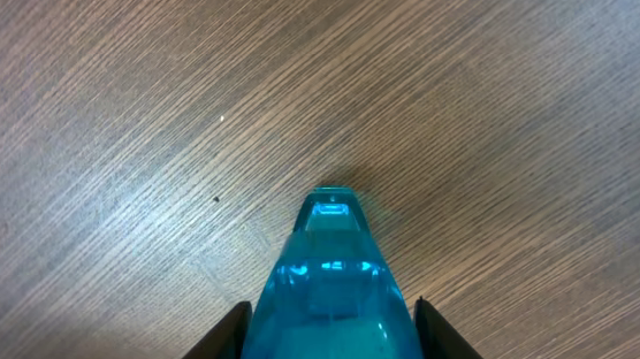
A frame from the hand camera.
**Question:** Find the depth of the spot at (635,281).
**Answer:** ~0.193 metres.

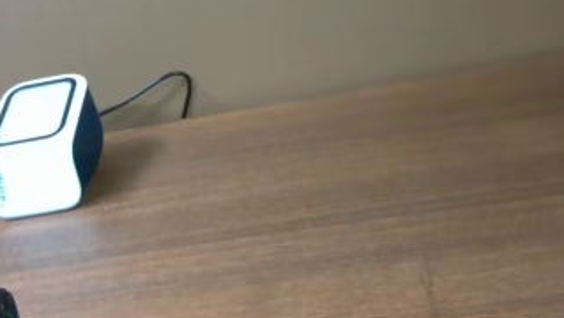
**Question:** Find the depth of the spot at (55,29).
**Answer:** ~0.604 metres.

